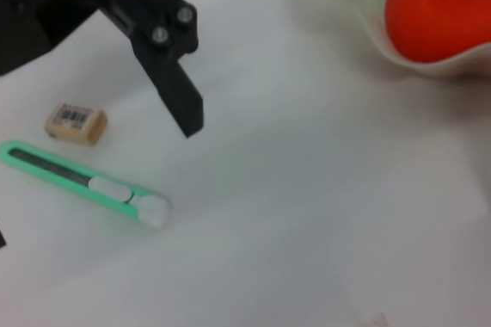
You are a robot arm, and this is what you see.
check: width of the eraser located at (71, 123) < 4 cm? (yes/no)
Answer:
yes
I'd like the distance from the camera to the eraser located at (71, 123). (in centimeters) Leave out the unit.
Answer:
31.9
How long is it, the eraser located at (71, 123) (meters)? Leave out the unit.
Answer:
0.035
